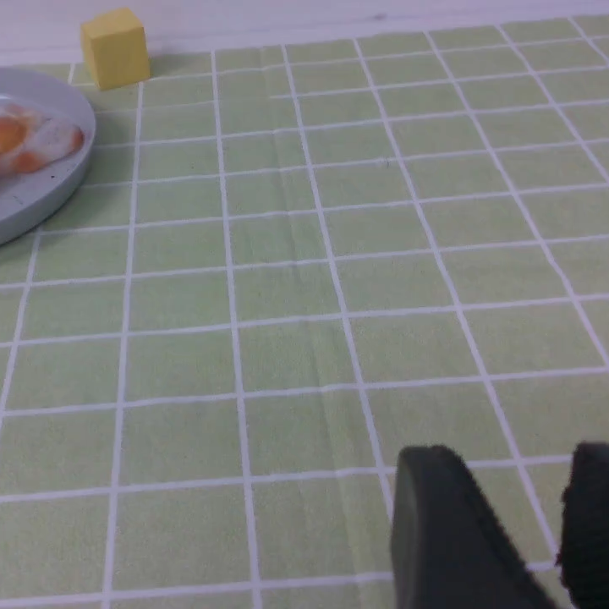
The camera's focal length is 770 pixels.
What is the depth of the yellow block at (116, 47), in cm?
49.7
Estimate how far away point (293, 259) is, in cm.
35.8
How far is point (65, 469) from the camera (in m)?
0.282
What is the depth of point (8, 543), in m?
0.262
